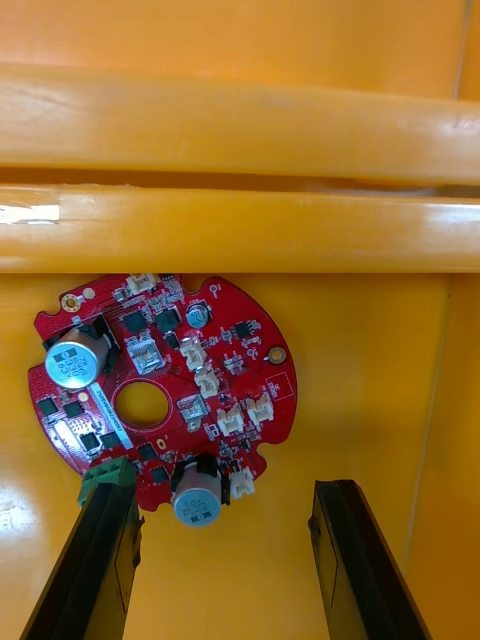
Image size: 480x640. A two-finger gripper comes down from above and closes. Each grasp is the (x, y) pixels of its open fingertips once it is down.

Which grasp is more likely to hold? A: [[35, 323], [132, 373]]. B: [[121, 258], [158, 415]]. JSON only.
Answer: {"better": "A", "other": "misses"}

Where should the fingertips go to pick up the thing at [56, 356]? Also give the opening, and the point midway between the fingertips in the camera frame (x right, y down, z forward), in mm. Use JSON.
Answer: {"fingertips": [[32, 313], [132, 384]], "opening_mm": 38, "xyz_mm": [-47, 13, 126]}

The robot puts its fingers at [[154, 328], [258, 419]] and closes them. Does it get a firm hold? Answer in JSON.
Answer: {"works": false, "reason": "blocked"}

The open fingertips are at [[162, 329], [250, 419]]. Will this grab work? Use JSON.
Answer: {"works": false, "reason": "blocked"}

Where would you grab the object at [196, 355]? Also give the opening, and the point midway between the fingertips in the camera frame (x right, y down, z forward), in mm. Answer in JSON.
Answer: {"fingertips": [[157, 376], [244, 354]], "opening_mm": 30, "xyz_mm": [-10, 18, 132]}

